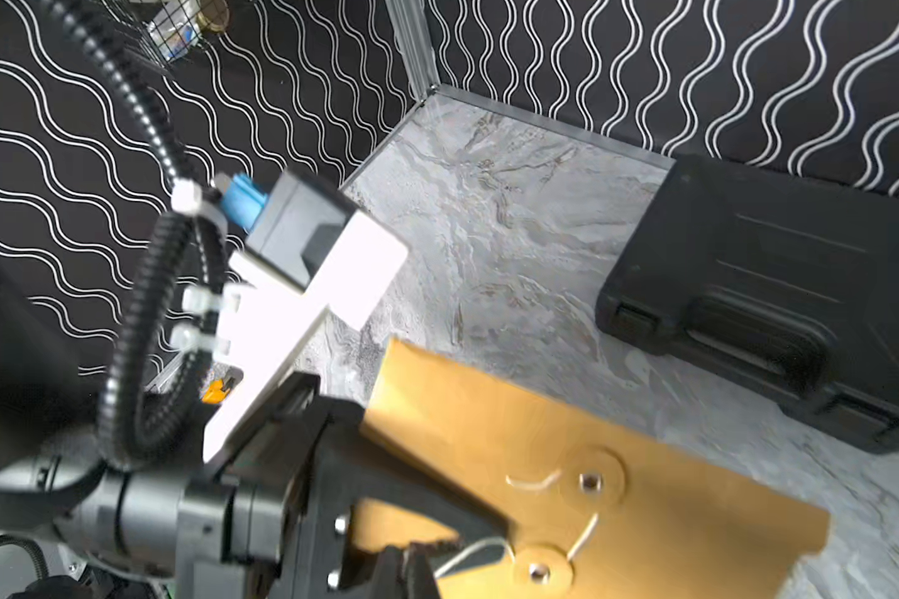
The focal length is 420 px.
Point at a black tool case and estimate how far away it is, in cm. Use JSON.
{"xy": [808, 286], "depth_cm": 34.2}
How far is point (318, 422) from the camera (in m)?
0.157
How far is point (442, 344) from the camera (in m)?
0.489
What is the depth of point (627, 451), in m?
0.152
